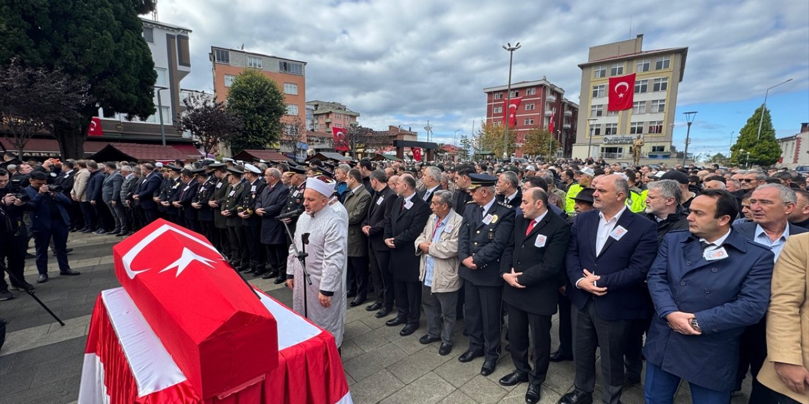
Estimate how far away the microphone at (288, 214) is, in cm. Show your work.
Edges: (276, 218), (304, 210)
True size across the view ≈ 28.7 cm
Size in pixels = √((304 − 276)² + (218 − 210)²) = 29 px
Focal length ≈ 340 px
Depth = focal length × true size ÷ size in pixels = 340 × 28.7 ÷ 29 = 336.5 cm
